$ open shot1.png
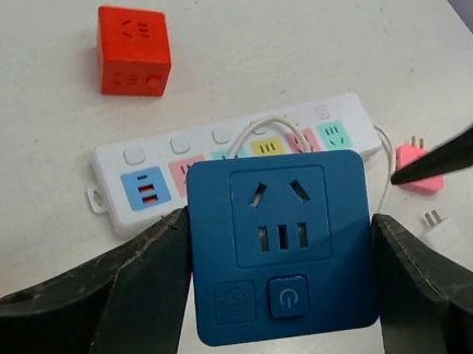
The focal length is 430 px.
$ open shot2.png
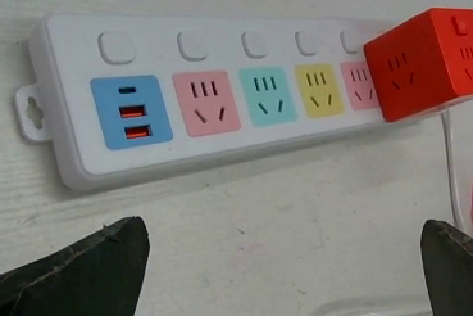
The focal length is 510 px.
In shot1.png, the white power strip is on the left.
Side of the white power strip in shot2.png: left.
